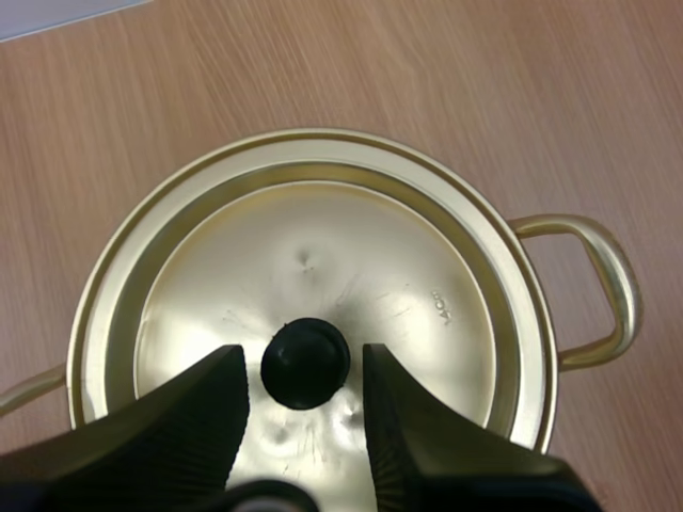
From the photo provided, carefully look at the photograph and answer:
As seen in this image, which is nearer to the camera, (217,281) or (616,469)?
(217,281)

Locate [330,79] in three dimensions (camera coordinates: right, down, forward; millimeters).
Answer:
(-11, -98, 230)

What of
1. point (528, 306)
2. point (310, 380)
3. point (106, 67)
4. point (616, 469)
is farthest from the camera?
point (106, 67)

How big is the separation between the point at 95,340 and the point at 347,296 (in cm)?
9.1

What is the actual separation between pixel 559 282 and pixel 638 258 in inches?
1.76

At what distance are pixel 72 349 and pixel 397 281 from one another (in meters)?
0.119

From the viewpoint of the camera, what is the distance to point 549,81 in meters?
0.229

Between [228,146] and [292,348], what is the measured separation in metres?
0.081

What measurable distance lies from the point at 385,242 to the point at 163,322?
8.7 centimetres

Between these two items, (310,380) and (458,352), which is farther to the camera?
(458,352)

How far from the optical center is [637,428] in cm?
20.7

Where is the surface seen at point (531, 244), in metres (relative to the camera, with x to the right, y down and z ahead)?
(0.096, -0.005, 0.219)

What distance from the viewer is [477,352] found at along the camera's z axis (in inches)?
5.82

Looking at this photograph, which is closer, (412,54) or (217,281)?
(217,281)

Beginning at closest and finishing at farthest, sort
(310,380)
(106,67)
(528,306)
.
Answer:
(310,380) → (528,306) → (106,67)

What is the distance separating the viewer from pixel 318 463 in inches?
5.37

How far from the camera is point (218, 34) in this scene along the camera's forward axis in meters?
0.233

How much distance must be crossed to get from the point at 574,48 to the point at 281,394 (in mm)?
242

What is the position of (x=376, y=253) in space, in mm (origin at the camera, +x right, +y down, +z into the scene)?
(10, -1, 152)

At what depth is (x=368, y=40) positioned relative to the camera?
9.15 inches

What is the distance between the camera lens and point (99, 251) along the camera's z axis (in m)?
0.220

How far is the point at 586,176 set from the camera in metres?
0.223

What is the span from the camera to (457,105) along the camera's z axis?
228 millimetres
